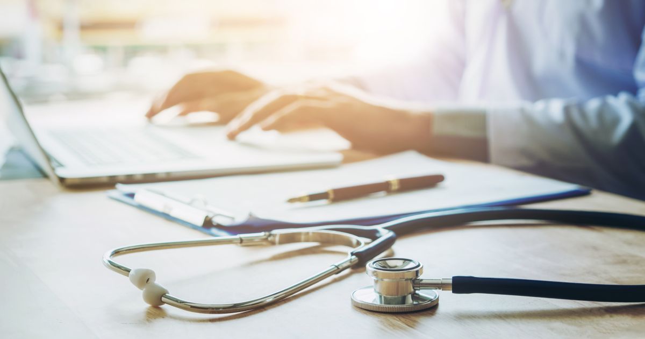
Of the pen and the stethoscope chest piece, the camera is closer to the stethoscope chest piece.
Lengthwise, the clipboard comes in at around 33.7 centimetres.
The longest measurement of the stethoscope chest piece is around 4.2 centimetres.
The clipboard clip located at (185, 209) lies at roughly 61.9 centimetres from the camera.
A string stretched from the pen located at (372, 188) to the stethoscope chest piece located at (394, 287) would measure 20.4 centimetres.
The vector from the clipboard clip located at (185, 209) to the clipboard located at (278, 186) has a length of 12.0 centimetres.
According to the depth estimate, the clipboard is 72.5 centimetres from the camera.
